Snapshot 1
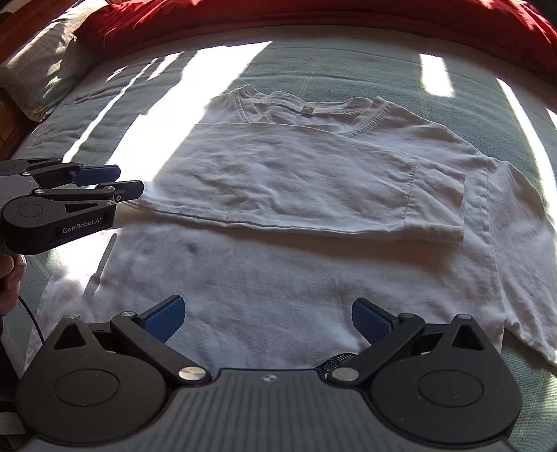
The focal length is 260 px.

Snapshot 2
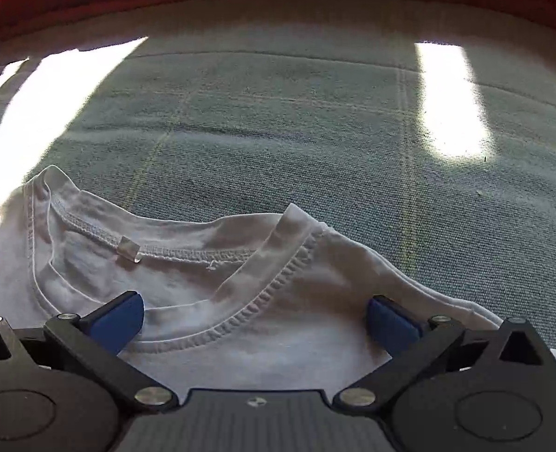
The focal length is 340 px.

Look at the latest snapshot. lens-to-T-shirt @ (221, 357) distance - 13.7 centimeters
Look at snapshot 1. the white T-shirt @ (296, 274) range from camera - 18.8 centimeters
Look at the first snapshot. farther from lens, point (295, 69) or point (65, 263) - Point (295, 69)
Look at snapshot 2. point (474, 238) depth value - 15.7 centimeters
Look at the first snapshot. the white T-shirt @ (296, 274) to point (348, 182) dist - 9.3 centimeters
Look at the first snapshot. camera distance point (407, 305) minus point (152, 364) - 9.7 centimeters
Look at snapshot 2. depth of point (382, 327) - 11.6 centimeters
